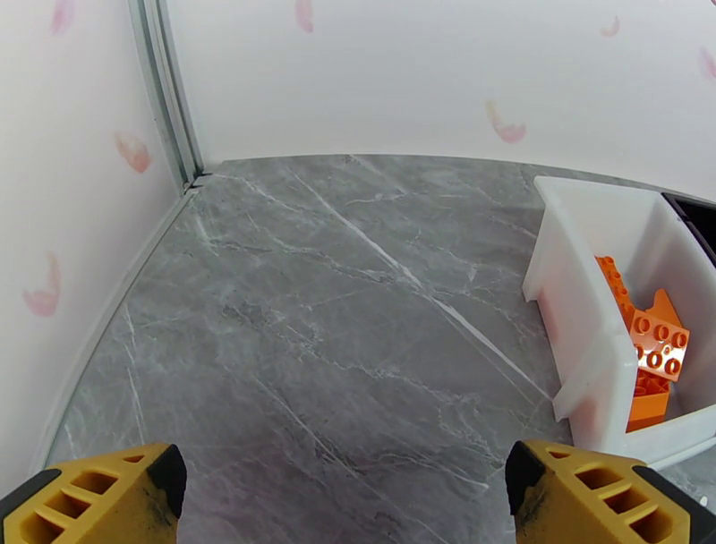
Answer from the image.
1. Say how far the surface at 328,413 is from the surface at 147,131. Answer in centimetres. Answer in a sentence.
That's roughly 39.5cm.
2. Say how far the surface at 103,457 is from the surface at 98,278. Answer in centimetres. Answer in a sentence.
That's roughly 32.9cm.
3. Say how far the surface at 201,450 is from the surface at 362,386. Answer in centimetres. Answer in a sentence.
That's roughly 10.0cm.
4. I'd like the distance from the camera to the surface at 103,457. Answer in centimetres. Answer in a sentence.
Its depth is about 7.1cm.
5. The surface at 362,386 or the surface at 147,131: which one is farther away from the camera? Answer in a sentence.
The surface at 147,131 is more distant.
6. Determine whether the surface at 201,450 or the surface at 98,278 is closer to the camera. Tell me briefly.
The surface at 201,450, I think.
